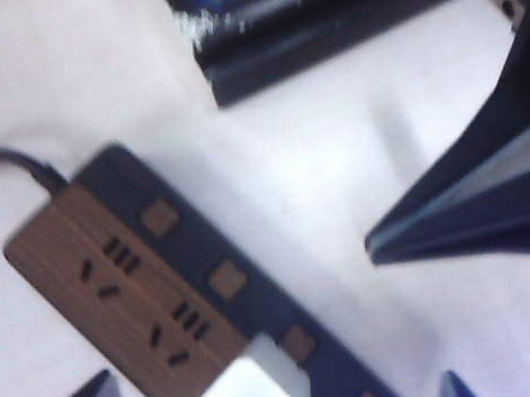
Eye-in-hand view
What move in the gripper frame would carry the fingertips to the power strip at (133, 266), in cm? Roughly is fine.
left 8cm, down 7cm and forward 11cm
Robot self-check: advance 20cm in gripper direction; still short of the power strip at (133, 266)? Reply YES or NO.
NO
